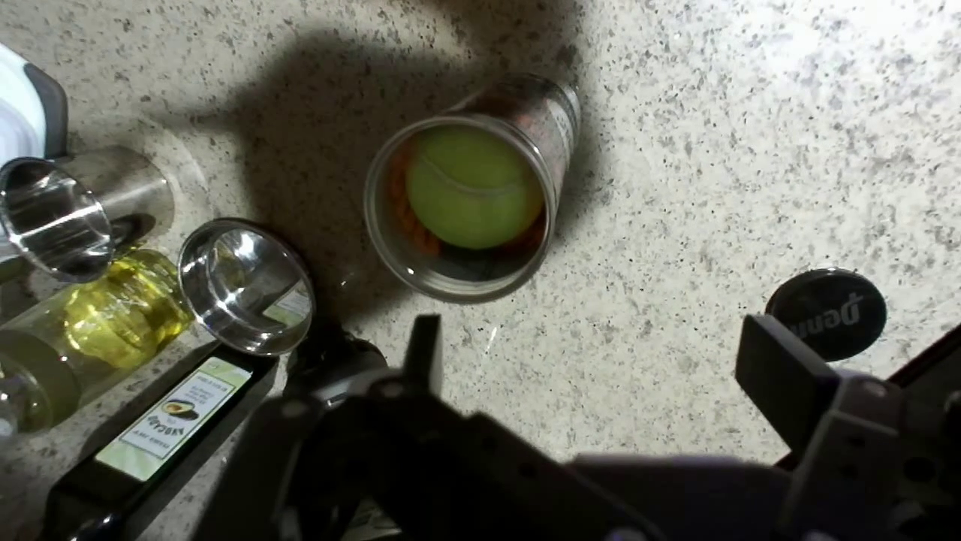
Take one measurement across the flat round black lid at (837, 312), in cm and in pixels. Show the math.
Actual size ≈ 7.8 cm
Edge pixels: (792, 277), (874, 341)
Size in pixels = sqrt((874 - 792)^2 + (341 - 277)^2) = 104 px
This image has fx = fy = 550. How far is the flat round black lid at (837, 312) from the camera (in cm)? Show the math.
Depth = focal length * actual size / size in pixels = 550 * 7.8 / 104 = 41.2 cm
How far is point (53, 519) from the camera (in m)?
0.362
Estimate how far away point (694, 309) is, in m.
0.436
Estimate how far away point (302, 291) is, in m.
0.502
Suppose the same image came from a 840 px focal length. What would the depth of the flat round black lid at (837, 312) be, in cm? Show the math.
Depth = focal length * actual size / size in pixels = 840 * 7.8 / 104 = 63.0 cm
